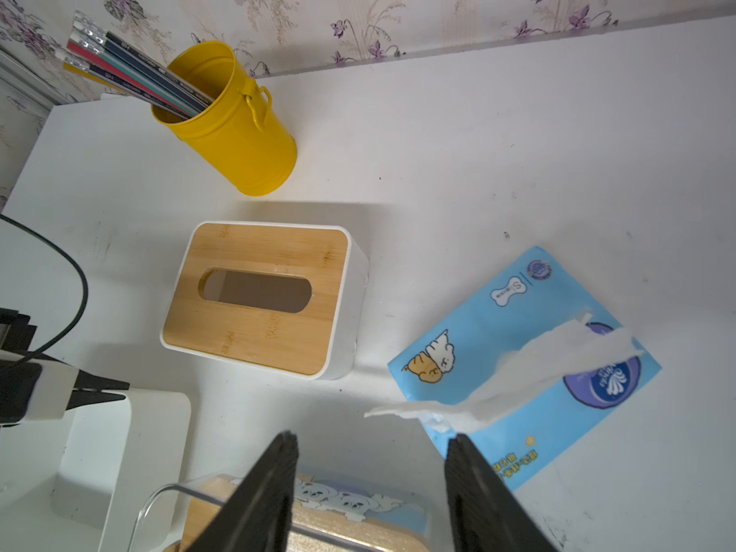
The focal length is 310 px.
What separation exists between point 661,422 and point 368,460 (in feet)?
0.699

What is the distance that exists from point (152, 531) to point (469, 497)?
307 mm

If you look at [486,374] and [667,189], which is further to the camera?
[667,189]

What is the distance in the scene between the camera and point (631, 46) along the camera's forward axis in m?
0.304

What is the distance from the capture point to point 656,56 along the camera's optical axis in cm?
29.4

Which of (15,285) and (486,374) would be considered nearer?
(486,374)

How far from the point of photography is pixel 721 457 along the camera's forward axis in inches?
8.03

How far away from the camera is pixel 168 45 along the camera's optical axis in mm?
484

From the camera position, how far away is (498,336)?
199 mm

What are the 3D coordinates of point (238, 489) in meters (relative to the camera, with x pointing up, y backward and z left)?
(-0.046, -0.071, 0.030)

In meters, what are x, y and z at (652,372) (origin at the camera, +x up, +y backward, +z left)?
(-0.052, -0.181, -0.165)

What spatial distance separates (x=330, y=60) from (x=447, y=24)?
16.5 centimetres

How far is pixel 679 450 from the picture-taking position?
0.210 m

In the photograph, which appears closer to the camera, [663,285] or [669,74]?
[663,285]

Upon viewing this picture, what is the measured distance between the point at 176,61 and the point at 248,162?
0.368 ft

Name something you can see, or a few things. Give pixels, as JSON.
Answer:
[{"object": "blue plastic tissue pack", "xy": [528, 362]}]

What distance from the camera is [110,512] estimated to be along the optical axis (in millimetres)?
229

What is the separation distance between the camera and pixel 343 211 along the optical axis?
0.337 metres
